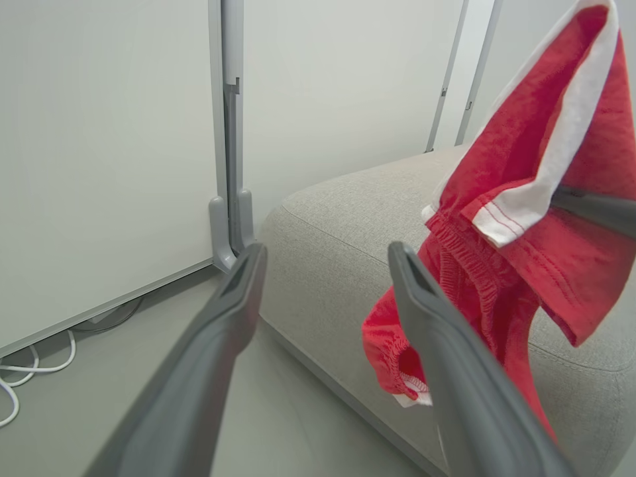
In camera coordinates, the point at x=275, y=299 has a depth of 0.566 metres.
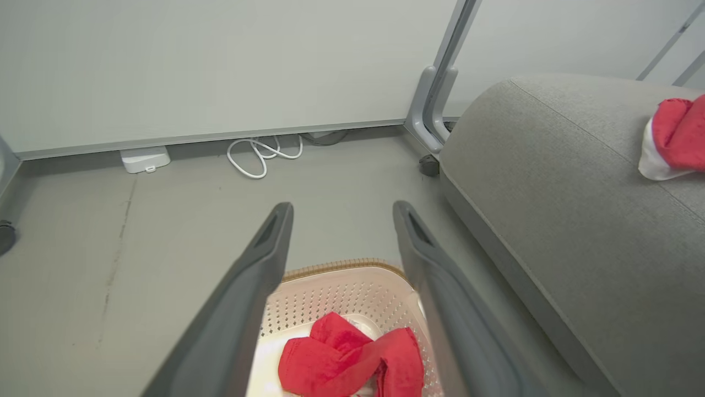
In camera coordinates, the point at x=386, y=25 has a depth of 0.594 metres.
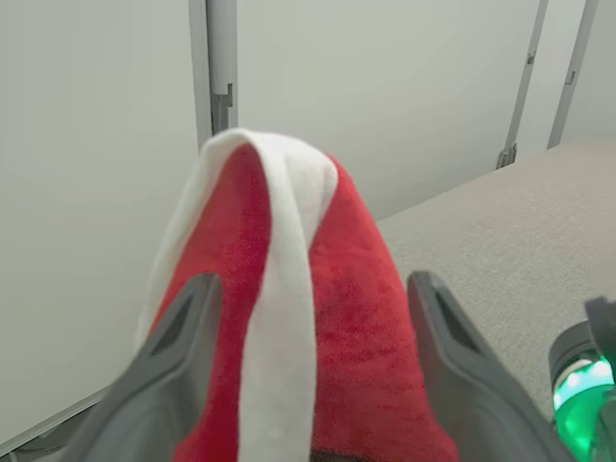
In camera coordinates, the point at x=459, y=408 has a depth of 0.068 metres.
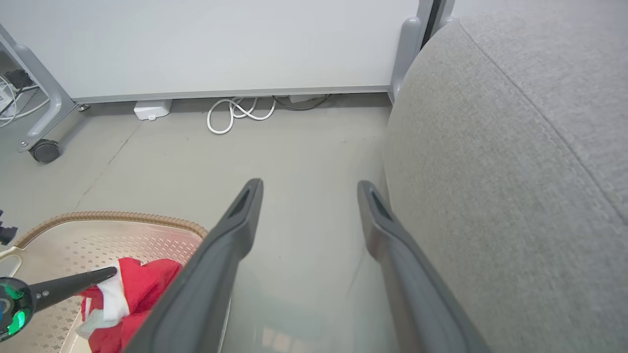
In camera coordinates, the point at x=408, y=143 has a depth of 0.286 metres.
